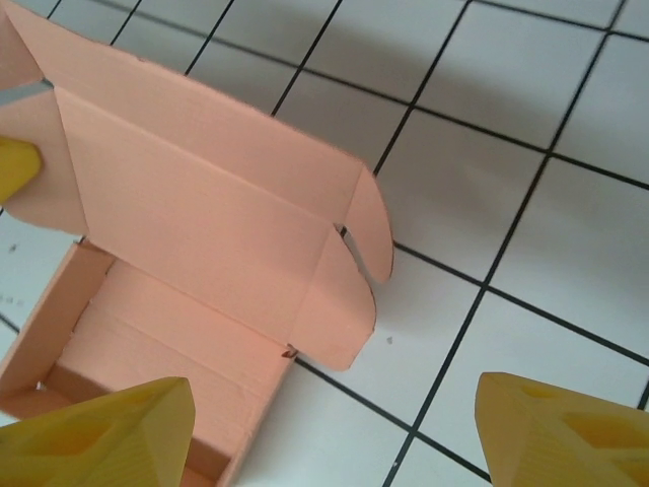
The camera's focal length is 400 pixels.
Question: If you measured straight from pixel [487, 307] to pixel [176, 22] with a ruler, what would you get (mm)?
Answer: 368mm

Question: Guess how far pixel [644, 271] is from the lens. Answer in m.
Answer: 0.235m

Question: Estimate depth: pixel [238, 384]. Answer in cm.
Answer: 27.3cm

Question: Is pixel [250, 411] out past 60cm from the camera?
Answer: nope

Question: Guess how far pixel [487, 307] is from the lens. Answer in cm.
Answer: 25.0cm

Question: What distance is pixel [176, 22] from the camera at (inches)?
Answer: 14.7in

